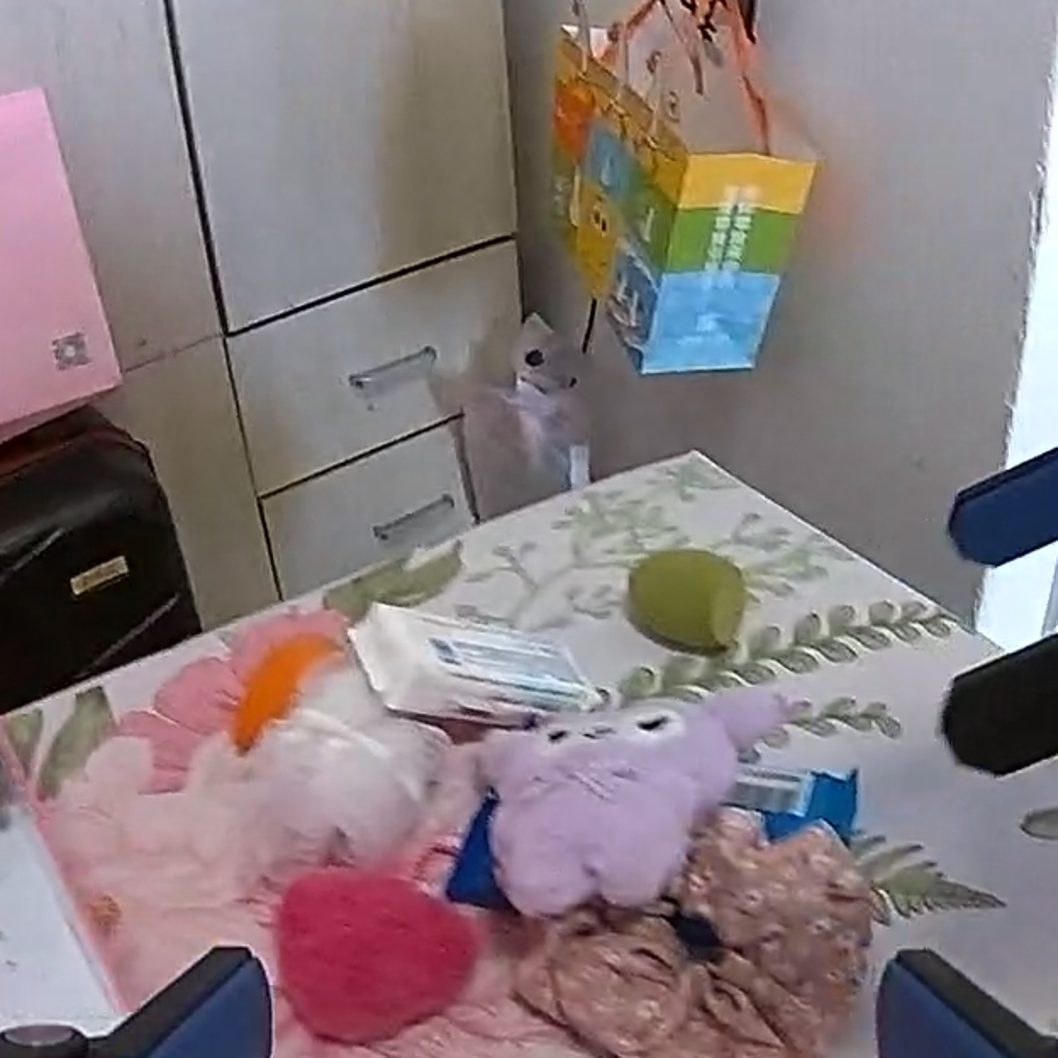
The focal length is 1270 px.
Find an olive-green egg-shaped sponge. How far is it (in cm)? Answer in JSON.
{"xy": [685, 601], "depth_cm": 51.4}
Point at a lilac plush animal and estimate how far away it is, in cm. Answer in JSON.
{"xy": [609, 801], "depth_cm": 36.6}
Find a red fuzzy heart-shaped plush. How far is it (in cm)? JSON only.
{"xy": [375, 957], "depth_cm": 37.0}
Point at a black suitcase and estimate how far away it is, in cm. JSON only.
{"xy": [24, 555], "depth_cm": 88.6}
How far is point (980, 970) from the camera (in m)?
0.394
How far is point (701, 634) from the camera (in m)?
0.517
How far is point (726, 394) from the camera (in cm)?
111.0
